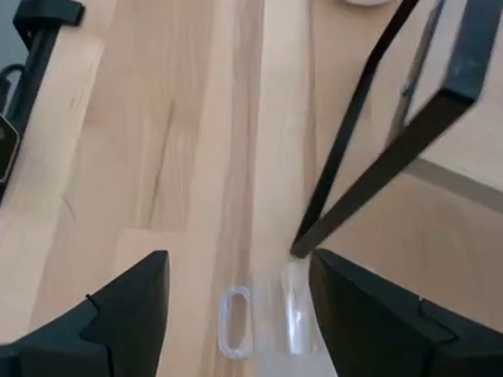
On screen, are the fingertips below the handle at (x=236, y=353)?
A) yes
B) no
B
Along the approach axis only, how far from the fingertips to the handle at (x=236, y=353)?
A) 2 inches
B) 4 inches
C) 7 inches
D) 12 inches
B
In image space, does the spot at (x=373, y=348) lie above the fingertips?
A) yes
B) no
B
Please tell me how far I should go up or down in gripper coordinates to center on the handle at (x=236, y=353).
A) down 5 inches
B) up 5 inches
A
